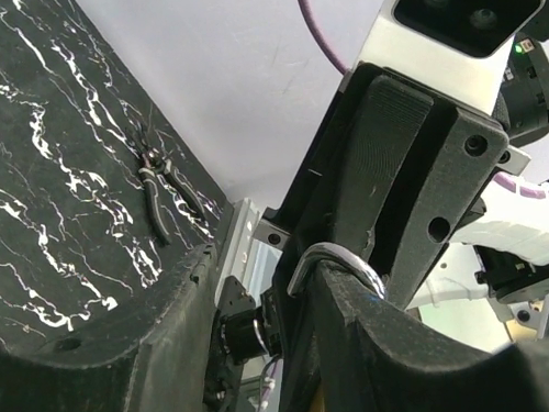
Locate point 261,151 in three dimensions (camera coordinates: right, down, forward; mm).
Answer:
(-21, -92, 792)

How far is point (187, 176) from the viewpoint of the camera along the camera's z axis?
2.369 feet

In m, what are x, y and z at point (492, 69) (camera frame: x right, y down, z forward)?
(0.085, -0.053, 0.183)

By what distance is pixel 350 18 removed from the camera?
2.148 feet

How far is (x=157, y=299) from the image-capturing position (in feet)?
0.321

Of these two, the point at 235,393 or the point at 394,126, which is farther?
the point at 235,393

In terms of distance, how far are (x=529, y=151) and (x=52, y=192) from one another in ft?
2.231

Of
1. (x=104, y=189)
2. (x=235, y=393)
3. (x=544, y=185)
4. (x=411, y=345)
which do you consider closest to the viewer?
(x=411, y=345)

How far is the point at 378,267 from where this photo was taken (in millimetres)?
169

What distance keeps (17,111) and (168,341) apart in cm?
48.6

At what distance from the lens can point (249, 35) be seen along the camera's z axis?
26.82 inches

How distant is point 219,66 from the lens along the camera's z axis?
28.02 inches

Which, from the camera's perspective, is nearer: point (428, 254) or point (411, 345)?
point (411, 345)

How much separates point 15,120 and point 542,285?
55.9 cm

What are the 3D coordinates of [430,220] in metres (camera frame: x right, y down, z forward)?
(0.056, 0.005, 0.172)

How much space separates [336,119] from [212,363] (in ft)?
1.561

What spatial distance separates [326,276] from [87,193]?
0.469m

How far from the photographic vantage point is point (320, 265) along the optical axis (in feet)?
0.404

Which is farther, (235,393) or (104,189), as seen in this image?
(235,393)

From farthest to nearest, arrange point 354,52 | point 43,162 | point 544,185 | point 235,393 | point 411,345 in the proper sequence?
1. point 354,52
2. point 235,393
3. point 43,162
4. point 544,185
5. point 411,345

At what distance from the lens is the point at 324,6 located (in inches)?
25.55

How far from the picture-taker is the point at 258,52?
693 mm

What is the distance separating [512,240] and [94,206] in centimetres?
42.4
